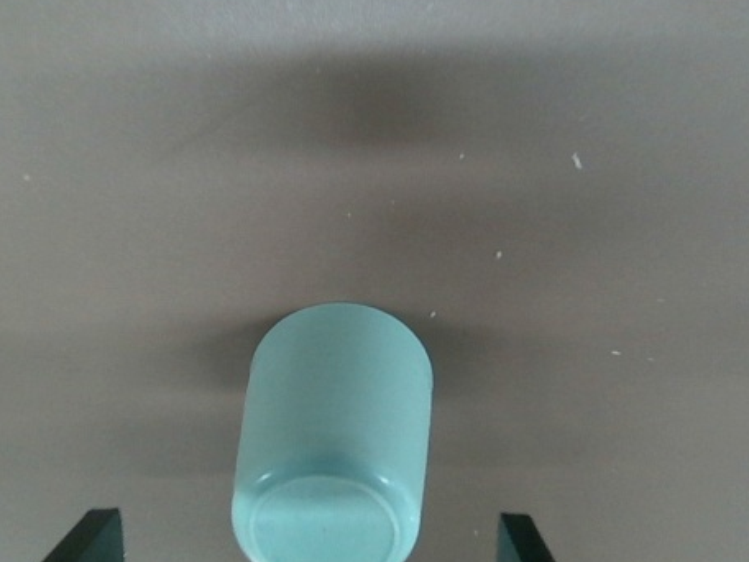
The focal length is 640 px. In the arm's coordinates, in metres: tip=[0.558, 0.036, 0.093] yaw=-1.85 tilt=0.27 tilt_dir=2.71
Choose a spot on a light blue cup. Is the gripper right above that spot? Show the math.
Light blue cup: pixel (339, 396)
Going straight down, the gripper lands at: (320, 497)
Offset right in the image ≈ 0.003 m
Offset up in the image ≈ 0.011 m
Image right, in the arm's axes = (cos(yaw), sin(yaw)) = (cos(-1.85), sin(-1.85)) = (-0.276, -0.961)
Image up, in the arm's axes = (-sin(yaw), cos(yaw)) = (0.961, -0.276)
Move = offset right × image right + offset up × image up = 0.003 × (-0.276, -0.961) + 0.011 × (0.961, -0.276) = (0.010, -0.006) m
Goal = tip + move = (0.558, 0.036) + (0.010, -0.006) = (0.568, 0.030) m
Length of the move = √(0.010² + (-0.006)²) = 0.012 m
Lined up (within 0.02 m)? 0.012 < 0.02, so yes
